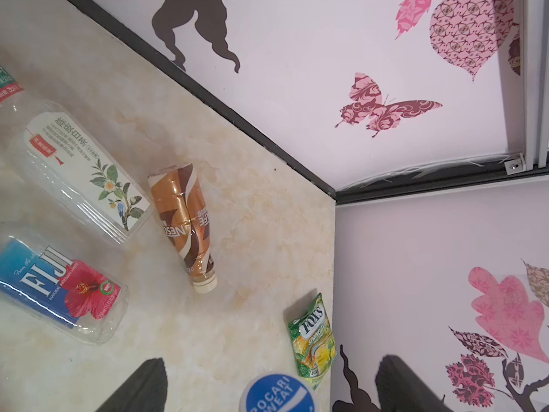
Prompt: Which word, right or left, makes 'the Fiji bottle at (20, 264) is not to the ___ of the gripper' true from the camera's view?
Response: right

Prompt: The Fiji bottle at (20, 264) would linger in the frame longest under a pan in which direction, left or right?
Response: left

